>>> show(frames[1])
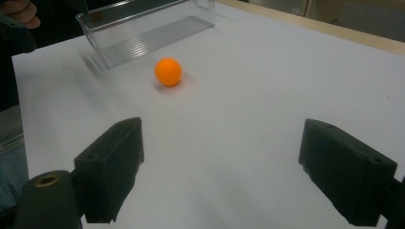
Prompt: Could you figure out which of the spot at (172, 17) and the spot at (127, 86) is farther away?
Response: The spot at (172, 17)

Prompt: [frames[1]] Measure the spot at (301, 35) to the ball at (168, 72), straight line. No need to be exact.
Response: 276mm

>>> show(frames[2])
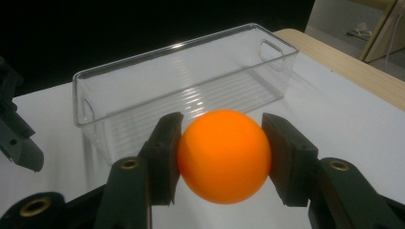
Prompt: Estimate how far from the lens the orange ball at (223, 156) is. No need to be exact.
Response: 65mm

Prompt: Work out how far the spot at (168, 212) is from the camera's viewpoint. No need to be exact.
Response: 199mm

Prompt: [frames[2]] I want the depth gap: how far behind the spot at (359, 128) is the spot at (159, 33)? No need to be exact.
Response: 791mm

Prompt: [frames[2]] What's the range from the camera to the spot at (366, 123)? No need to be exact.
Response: 257mm

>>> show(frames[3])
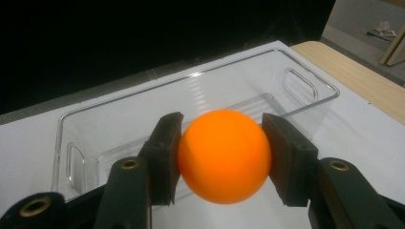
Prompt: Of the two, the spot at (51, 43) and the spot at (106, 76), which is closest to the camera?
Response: The spot at (51, 43)

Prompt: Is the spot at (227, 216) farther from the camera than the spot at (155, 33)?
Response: No

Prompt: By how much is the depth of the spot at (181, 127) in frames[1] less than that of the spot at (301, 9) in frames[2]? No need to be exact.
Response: 933mm

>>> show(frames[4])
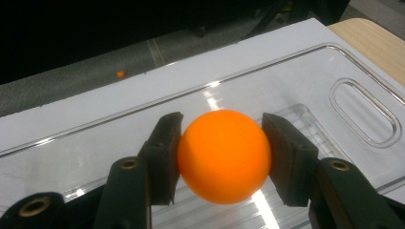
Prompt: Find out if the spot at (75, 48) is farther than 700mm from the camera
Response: Yes

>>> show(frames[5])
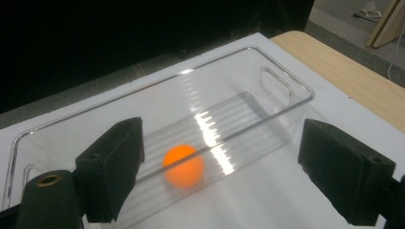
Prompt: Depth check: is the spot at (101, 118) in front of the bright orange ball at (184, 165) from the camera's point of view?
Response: No

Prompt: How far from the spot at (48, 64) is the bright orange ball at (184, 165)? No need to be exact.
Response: 1222mm

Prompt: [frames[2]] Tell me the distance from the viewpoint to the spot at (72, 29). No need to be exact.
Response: 848mm

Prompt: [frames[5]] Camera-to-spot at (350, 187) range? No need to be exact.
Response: 69mm

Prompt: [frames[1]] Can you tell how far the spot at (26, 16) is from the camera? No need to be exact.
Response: 265mm

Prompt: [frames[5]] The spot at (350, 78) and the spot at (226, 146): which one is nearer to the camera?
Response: The spot at (226, 146)

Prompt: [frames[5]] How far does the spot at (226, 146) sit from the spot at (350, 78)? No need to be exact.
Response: 273mm

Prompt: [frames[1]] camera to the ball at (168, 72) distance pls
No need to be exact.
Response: 297mm

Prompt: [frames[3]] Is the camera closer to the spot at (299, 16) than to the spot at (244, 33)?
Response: Yes

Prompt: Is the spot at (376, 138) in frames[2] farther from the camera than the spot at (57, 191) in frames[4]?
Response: Yes

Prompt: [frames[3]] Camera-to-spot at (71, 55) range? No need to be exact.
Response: 1058mm

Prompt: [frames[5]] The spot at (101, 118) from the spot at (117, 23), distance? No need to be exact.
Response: 1033mm

